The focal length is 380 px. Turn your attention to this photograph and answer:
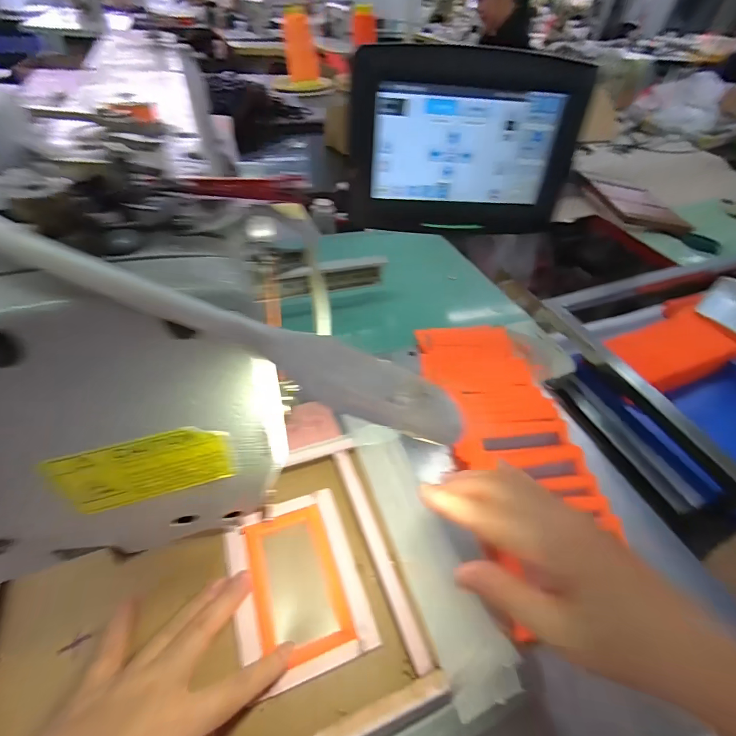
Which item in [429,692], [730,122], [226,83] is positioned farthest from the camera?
[730,122]

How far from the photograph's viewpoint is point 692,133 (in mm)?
1526

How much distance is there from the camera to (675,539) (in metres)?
0.339

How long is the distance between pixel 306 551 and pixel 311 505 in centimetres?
3.8

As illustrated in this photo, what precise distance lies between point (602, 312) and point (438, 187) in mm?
1007

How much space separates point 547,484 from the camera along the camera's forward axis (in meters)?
0.361

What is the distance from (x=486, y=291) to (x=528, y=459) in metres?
0.326

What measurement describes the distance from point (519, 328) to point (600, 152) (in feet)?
4.459

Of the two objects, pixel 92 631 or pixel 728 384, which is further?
pixel 728 384

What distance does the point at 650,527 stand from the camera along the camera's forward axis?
1.159 feet

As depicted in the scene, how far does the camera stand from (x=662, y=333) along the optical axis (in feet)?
2.579

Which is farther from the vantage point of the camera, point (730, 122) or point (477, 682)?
point (730, 122)

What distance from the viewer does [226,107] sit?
120.6 centimetres

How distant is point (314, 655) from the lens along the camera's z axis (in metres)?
0.259

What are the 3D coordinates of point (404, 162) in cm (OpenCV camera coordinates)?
(3.2, -18.0, 32.9)

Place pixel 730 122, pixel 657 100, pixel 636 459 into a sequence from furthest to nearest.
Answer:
1. pixel 657 100
2. pixel 730 122
3. pixel 636 459

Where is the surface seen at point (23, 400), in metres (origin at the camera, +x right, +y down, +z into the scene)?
(-0.110, 0.010, 0.120)

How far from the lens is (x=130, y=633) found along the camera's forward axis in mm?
254

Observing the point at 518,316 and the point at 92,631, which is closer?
the point at 92,631

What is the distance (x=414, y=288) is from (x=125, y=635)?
547 mm

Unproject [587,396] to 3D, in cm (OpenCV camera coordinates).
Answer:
(40.0, 5.2, 68.6)

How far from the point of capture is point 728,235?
43.78 inches

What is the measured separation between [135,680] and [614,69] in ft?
8.656
